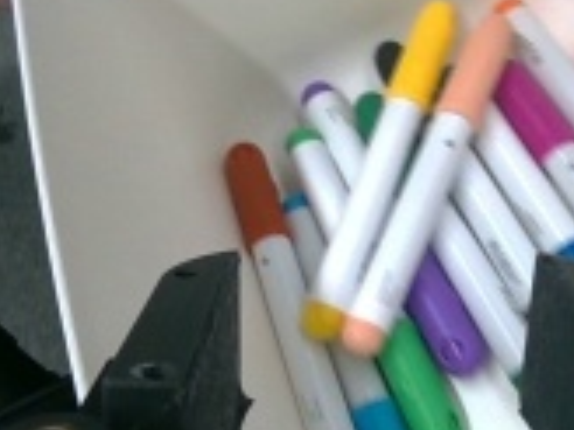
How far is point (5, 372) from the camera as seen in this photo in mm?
567

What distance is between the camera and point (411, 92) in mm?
268

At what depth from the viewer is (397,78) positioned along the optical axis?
0.895ft

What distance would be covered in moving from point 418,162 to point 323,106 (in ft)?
0.16

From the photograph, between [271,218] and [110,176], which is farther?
[271,218]

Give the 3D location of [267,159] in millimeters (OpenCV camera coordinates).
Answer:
(-7, -22, 300)

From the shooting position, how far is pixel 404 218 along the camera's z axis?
0.26 metres

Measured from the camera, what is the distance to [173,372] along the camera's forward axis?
7.6 cm

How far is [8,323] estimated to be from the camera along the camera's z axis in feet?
3.92

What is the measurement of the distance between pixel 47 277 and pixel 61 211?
3.646ft

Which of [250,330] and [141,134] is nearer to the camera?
[141,134]

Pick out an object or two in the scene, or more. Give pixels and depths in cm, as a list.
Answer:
- markers [481, 204]: 26.2 cm

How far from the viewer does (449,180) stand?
0.872 ft

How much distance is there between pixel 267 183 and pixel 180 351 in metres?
0.21

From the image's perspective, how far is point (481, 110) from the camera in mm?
269

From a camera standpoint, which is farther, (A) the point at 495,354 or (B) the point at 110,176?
(A) the point at 495,354

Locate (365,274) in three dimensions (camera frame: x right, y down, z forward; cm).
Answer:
(2.7, 2.0, 25.5)

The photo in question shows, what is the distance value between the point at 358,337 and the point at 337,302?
0.047 ft
